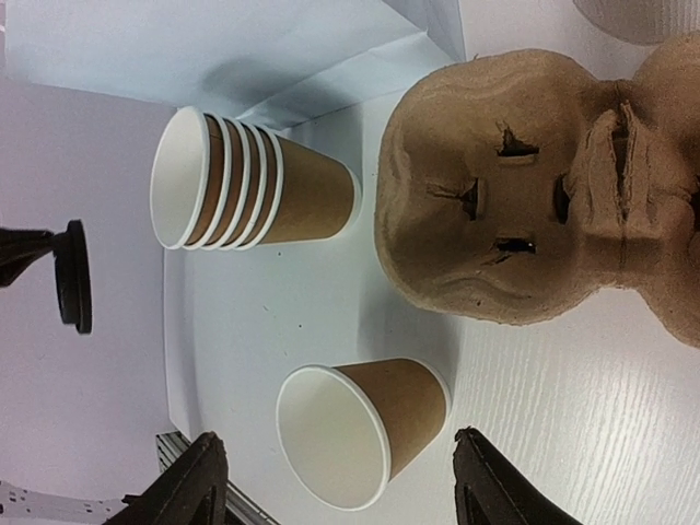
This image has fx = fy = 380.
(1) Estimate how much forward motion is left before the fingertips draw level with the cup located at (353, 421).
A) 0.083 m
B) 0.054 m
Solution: A
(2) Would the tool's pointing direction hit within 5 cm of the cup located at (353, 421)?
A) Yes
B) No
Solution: B
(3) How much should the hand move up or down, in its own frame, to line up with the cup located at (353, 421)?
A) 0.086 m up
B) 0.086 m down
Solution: B
